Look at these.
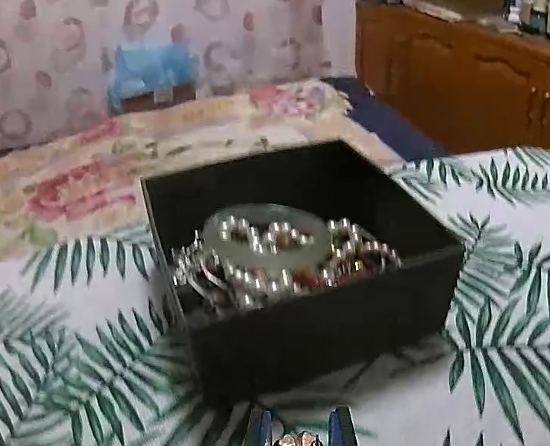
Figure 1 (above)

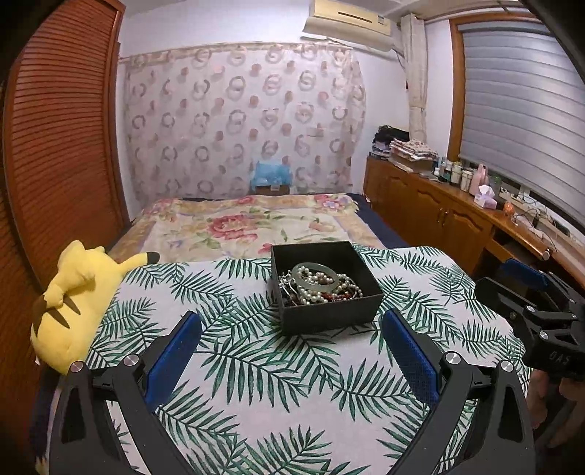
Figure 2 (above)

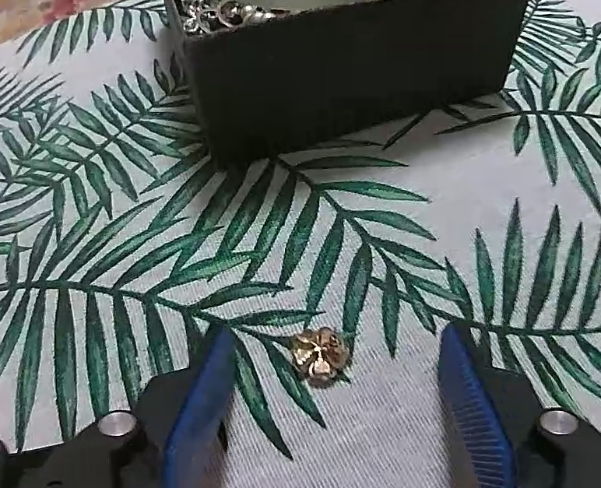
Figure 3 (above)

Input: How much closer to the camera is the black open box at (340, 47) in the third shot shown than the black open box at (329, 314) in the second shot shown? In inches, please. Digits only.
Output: 4.5
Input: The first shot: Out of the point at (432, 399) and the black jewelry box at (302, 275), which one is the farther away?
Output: black jewelry box at (302, 275)
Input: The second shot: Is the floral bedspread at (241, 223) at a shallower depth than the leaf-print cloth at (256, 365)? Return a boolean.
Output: false
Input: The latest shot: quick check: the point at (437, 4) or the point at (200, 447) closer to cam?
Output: point at (200, 447)
